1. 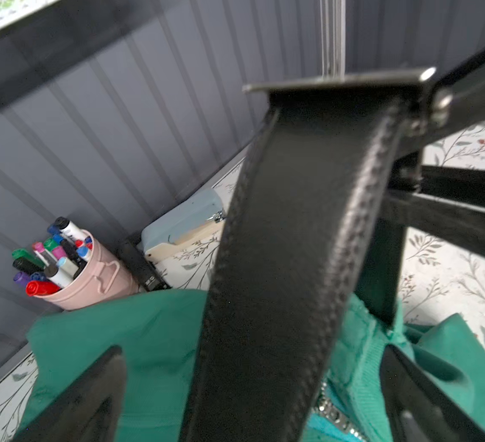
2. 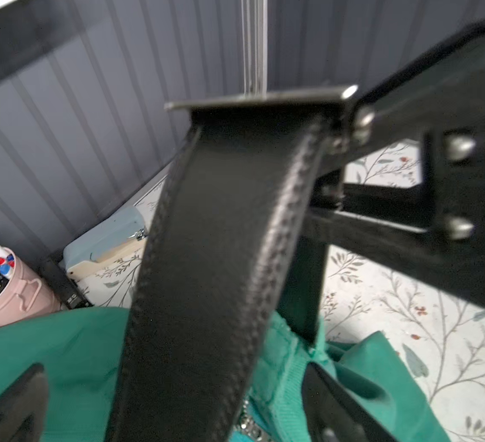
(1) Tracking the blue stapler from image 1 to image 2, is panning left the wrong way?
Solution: no
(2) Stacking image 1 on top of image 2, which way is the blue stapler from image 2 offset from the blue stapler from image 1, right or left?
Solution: left
